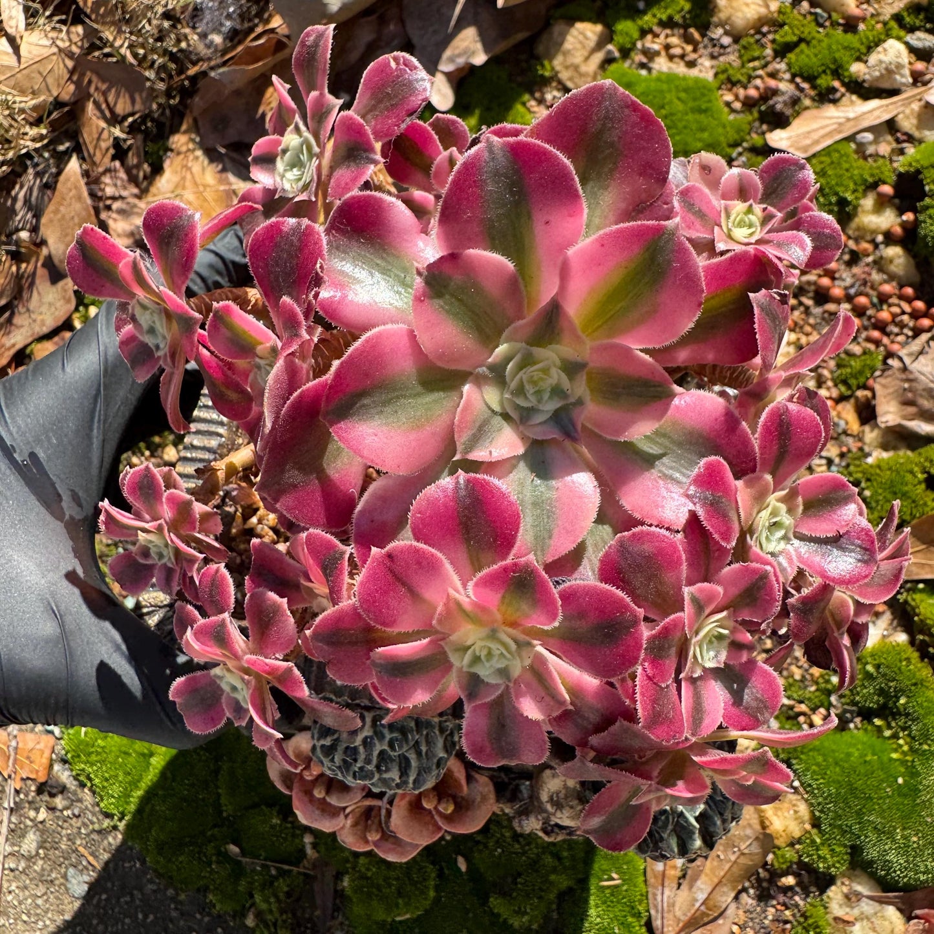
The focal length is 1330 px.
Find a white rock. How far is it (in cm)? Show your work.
Position in the image: (574, 50)
Edge pixels: (539, 39), (604, 60)
Size in pixels = sqrt((604 - 539)**2 + (60 - 39)**2) = 68 px
True size ~ 2.9 cm
Depth = focal length * true size / size in pixels = 1330 * 2.9 / 68 = 56.7 cm
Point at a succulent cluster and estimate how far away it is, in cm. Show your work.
Position in the image: (501, 453)
Edge pixels: (271, 117), (753, 801)
Size in pixels = sqrt((753 - 271)**2 + (801 - 117)**2) = 837 px
True size ~ 20.5 cm
Depth = focal length * true size / size in pixels = 1330 * 20.5 / 837 = 32.6 cm
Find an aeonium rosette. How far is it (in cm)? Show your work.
Position in the image: (476, 627)
Edge pixels: (358, 585), (624, 675)
Size in pixels = sqrt((624 - 358)**2 + (675 - 585)**2) = 281 px
True size ~ 6.7 cm
Depth = focal length * true size / size in pixels = 1330 * 6.7 / 281 = 31.7 cm
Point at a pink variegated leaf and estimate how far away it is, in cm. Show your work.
Position in the image: (514, 210)
Edge pixels: (471, 150), (556, 287)
Size in pixels = sqrt((556 - 471)**2 + (287 - 150)**2) = 161 px
True size ~ 3.8 cm
Depth = focal length * true size / size in pixels = 1330 * 3.8 / 161 = 31.4 cm
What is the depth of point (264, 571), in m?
0.359
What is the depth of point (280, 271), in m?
0.329
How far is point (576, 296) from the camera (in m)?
0.315
